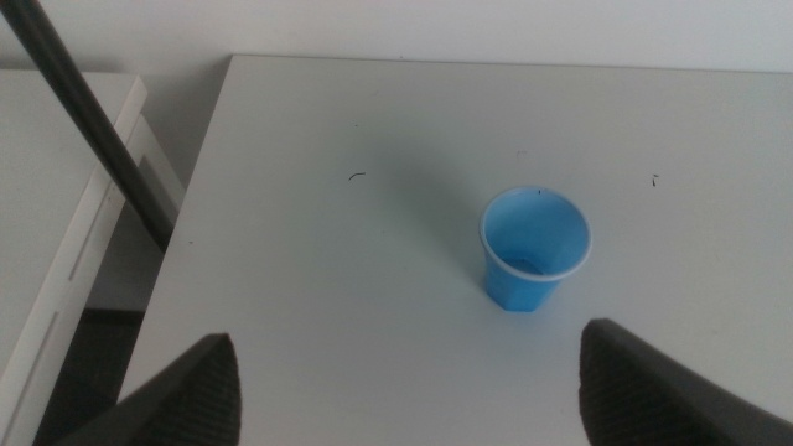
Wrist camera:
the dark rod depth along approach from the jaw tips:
10.1 inches.
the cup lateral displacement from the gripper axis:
Right: 3.9 inches.
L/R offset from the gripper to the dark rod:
Left: 7.9 inches.
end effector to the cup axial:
11.3 inches.
